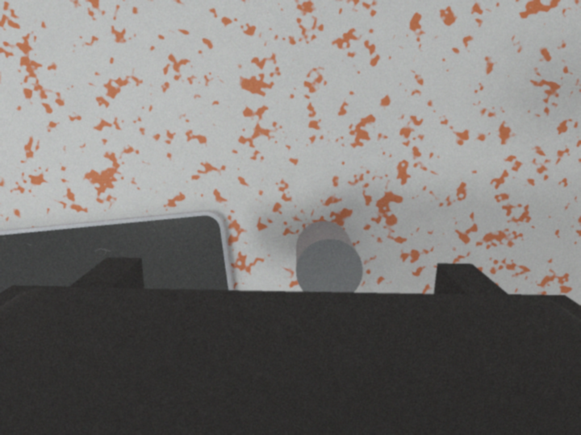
### How far does the camera sit from the cylinder at 327,259?
204 mm

### what is distance of the phone at 153,238 to the camera
244 mm

### please estimate depth for the surface at 256,5
226 mm

### Is the separation between the surface at 549,9 and the camera under 500 mm? (Y/N)
Y

### Which object, the surface at 69,294 or the surface at 65,211, has more distance to the camera?
the surface at 65,211

### Depth reading at the surface at 112,88?
236 mm

### Would the surface at 233,188 be more than 170 mm from the camera in this shot? (Y/N)
Y

